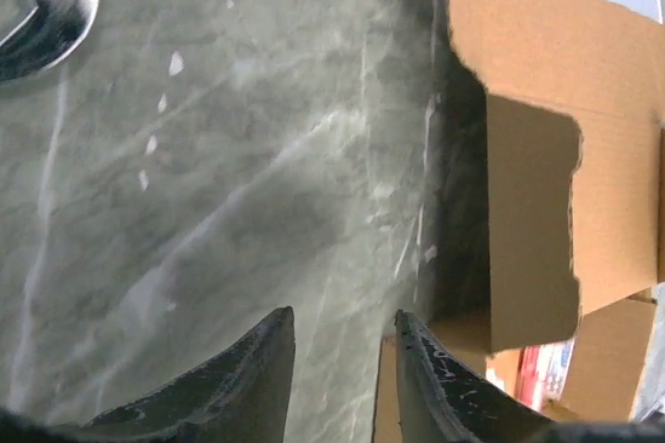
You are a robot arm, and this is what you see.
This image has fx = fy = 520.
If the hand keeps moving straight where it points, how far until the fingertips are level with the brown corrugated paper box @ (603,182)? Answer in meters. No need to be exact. 0.09m.
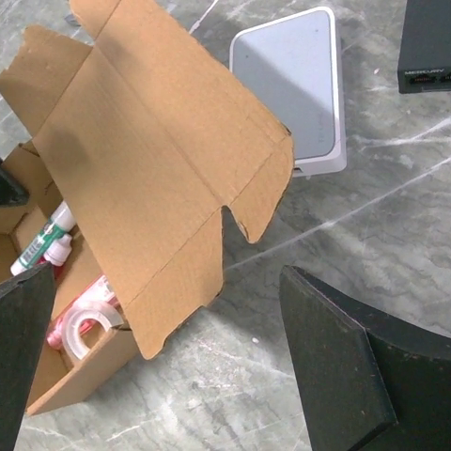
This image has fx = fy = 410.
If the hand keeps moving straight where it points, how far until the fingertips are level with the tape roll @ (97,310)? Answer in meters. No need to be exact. 0.06m.
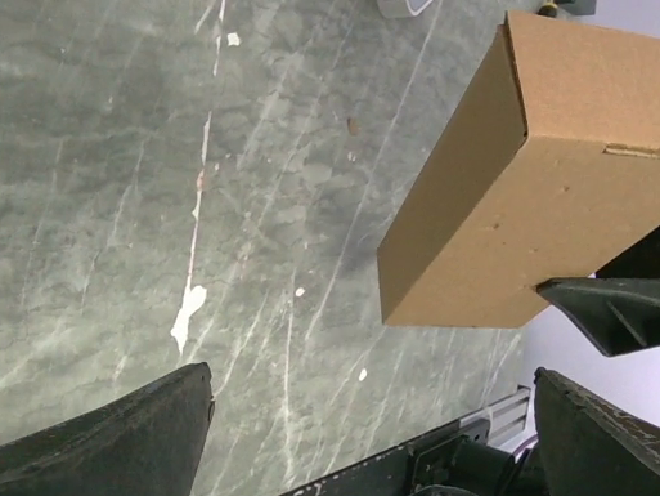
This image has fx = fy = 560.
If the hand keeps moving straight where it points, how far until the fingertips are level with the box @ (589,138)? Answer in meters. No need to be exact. 0.08m.
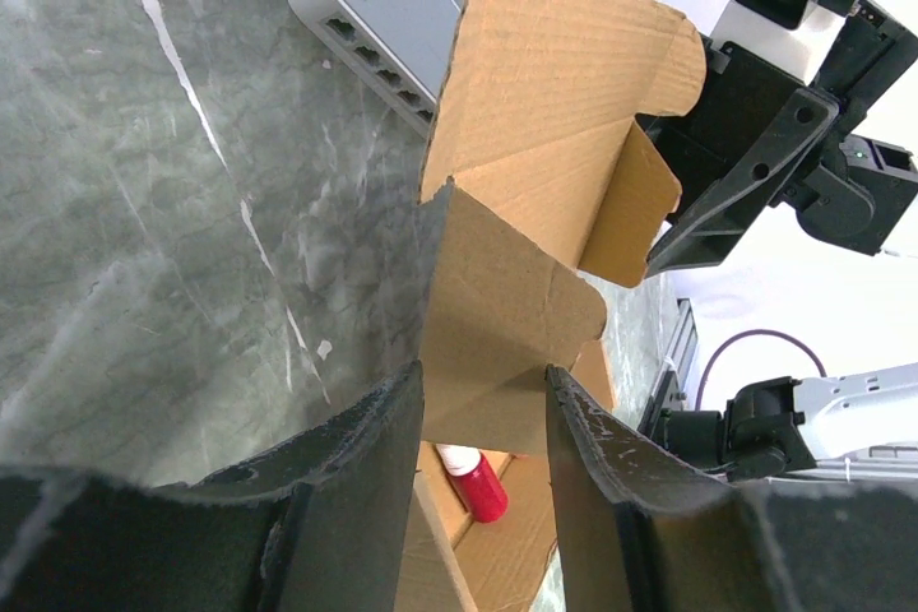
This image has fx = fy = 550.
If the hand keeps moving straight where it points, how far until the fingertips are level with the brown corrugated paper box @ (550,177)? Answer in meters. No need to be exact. 0.08m.
